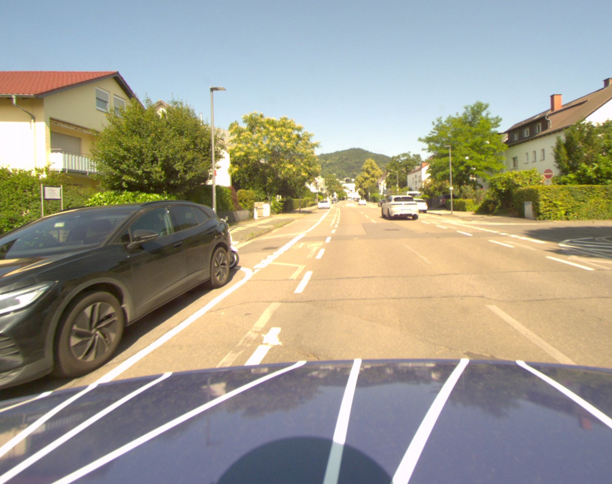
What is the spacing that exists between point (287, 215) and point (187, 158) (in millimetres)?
18790

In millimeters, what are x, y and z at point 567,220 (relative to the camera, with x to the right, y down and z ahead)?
(14710, -1084, 15610)

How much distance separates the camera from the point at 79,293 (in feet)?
11.1

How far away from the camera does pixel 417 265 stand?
766 cm

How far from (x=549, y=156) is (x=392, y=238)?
20657 mm

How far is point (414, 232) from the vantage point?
14.6 meters

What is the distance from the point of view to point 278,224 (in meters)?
21.9

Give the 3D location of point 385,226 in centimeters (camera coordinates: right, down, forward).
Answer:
(487, -93, 1862)

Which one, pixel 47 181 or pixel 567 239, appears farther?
pixel 47 181

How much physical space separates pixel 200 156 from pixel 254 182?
19391 millimetres

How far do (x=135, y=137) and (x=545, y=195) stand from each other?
2055 cm

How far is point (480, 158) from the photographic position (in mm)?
27107

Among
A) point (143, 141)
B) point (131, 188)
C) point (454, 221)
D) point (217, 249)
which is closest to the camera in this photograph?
point (217, 249)

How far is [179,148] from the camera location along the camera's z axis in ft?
45.1

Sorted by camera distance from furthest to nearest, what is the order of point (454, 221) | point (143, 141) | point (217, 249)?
point (454, 221)
point (143, 141)
point (217, 249)

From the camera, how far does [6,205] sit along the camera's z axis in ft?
48.1

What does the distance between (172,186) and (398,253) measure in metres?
10.2

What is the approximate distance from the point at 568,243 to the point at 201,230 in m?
11.8

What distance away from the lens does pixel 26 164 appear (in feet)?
57.1

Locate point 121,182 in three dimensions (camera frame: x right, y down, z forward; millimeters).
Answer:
(-7183, -2485, 13847)

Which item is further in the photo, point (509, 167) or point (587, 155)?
point (509, 167)

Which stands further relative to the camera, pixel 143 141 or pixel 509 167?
pixel 509 167

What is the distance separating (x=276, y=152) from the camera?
1280 inches
